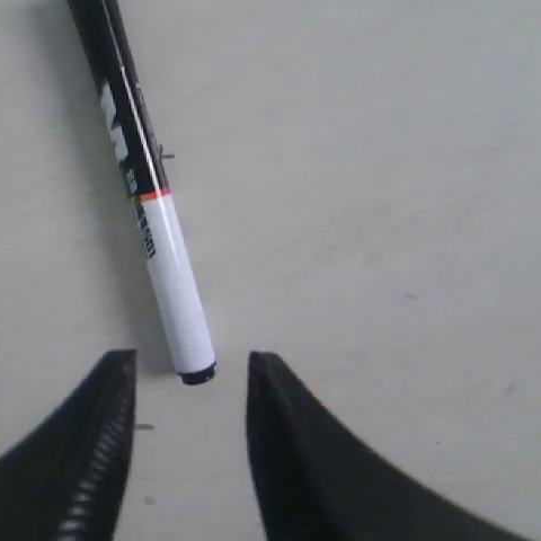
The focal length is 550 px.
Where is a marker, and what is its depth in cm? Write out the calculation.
Location: (98, 19)
Edges: (127, 194), (167, 182)
Size in pixels = sqrt((167 - 127)^2 + (194 - 182)^2) = 42 px
True size: about 1.4 cm
Depth = focal length * true size / size in pixels = 550 * 1.4 / 42 = 18.3 cm
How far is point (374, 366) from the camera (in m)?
0.21
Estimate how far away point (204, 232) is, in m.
0.20
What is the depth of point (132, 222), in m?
0.20
